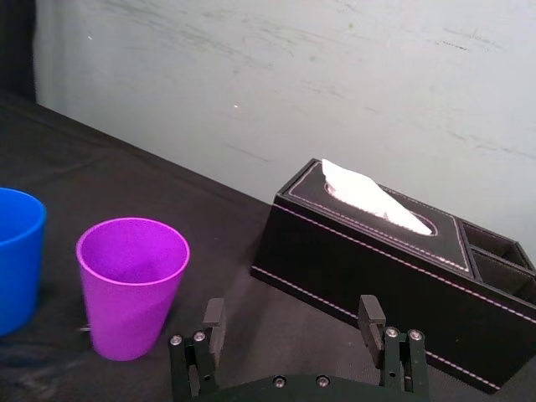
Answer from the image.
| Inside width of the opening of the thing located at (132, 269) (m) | 0.06 |
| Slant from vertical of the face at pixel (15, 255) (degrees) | 6 |
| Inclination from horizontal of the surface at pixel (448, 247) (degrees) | 1 |
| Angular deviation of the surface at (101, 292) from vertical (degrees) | 7 |
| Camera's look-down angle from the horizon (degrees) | 28 |
